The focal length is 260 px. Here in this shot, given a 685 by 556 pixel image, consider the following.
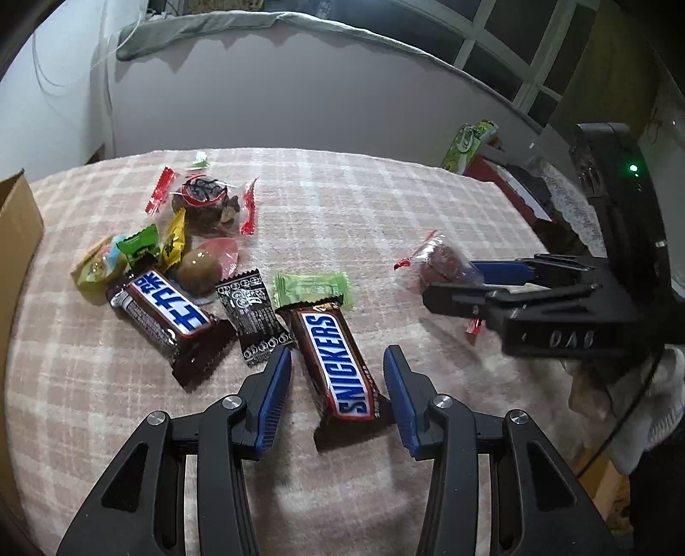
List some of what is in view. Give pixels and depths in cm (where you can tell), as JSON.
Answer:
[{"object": "cardboard box", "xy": [15, 240]}, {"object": "green candy", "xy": [315, 291], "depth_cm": 16.3}, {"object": "green package", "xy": [469, 143], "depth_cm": 70.7}, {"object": "black wrapped candy", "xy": [253, 317], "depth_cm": 13.3}]

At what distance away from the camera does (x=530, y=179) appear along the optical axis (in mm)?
821

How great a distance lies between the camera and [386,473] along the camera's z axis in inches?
4.15

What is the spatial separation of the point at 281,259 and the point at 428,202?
187mm

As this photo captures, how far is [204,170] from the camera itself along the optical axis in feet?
0.69

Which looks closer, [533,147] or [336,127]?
[336,127]

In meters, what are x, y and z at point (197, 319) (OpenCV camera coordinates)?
(-0.066, 0.016, 0.112)

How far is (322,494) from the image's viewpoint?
0.09 m

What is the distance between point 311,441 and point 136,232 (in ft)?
0.60

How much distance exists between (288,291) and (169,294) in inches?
2.78

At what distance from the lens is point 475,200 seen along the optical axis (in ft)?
1.06

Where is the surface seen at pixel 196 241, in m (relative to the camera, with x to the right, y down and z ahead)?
(-0.097, -0.030, 0.162)

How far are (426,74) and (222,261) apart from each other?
0.78 metres

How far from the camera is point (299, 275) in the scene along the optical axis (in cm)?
16.7

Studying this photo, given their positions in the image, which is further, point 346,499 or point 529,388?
point 529,388

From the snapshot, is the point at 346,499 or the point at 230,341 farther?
the point at 230,341

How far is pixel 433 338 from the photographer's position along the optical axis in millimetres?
163

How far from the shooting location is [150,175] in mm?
190
